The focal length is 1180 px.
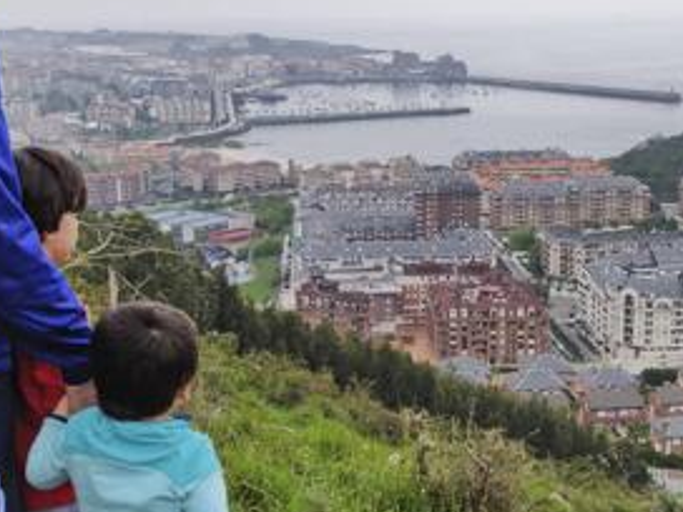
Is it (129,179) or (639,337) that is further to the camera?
(129,179)

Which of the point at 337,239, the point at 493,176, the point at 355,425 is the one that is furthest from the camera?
the point at 493,176

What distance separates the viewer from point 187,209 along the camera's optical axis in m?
51.8

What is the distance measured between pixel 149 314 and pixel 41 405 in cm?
20

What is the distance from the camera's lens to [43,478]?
5.17 ft

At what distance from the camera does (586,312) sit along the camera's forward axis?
41.0 meters

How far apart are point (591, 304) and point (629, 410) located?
1412 cm

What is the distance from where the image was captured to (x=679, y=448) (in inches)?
816

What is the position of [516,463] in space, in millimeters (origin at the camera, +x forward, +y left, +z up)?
(3049, -451, -536)

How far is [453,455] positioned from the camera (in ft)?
9.95

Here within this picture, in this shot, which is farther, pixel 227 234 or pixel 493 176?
pixel 493 176

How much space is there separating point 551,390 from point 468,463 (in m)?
25.0

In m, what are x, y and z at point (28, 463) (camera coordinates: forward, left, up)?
(1.58, 0.42, -0.28)

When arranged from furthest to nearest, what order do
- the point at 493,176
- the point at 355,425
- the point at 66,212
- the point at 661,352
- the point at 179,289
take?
the point at 493,176 > the point at 661,352 > the point at 179,289 > the point at 355,425 > the point at 66,212

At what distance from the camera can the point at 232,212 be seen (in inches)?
2104

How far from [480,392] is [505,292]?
23.4 metres

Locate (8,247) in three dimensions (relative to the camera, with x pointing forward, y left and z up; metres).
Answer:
(1.33, 0.37, 0.01)

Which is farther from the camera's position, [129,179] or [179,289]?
[129,179]

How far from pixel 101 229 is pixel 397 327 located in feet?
105

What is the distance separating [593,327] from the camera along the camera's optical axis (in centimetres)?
4005

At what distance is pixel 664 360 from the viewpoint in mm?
37871

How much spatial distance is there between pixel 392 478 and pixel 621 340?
122 ft

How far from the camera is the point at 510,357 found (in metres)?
36.1
